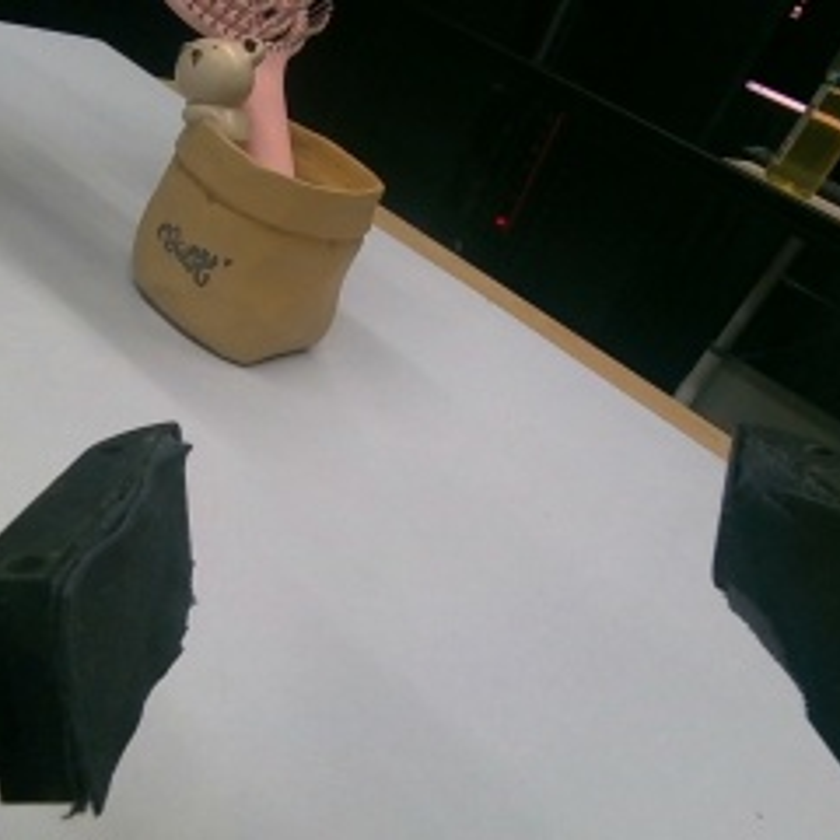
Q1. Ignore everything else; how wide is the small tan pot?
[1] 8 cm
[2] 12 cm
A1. 1

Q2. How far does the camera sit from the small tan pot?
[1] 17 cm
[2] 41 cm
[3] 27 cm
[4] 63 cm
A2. 3

